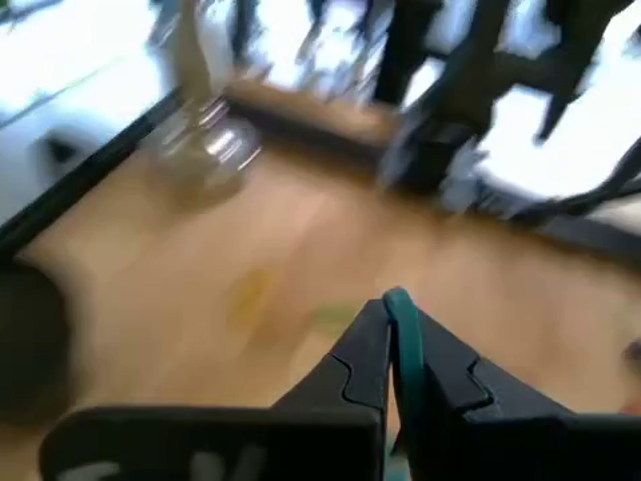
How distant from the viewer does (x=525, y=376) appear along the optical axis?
0.418 m

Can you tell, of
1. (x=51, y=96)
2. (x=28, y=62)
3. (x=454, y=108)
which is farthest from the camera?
(x=28, y=62)

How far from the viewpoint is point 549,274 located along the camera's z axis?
519 mm

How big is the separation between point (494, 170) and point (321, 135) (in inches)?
10.08

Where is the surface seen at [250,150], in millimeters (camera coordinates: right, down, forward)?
(-87, -112, 544)

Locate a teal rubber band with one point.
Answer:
[402,325]

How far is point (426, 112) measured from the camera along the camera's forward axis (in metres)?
0.500

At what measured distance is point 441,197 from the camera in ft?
1.877

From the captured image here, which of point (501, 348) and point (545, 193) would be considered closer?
point (501, 348)

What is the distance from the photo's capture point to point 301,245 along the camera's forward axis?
0.490 metres

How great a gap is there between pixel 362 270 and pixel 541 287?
0.219 metres

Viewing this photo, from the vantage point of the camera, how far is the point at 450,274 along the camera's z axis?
494 mm

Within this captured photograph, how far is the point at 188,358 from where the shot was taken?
1.248ft

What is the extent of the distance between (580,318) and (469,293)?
133 millimetres

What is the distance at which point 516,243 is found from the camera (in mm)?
547

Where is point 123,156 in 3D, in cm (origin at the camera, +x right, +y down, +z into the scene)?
(-24.0, -10.2, 53.7)

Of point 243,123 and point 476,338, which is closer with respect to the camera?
point 476,338

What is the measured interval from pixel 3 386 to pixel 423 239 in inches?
16.63
